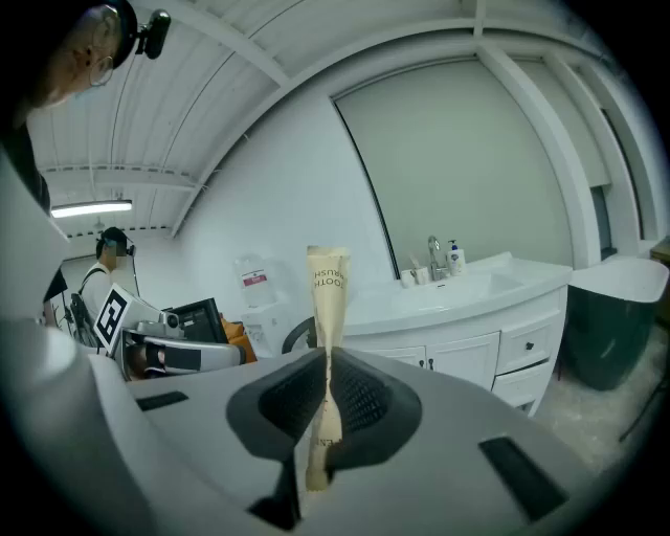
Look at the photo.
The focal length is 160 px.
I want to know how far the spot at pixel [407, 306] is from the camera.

64 cm.

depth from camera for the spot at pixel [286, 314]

138 cm.

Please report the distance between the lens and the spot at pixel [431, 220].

93 cm.

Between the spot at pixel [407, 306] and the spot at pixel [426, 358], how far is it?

23 cm.

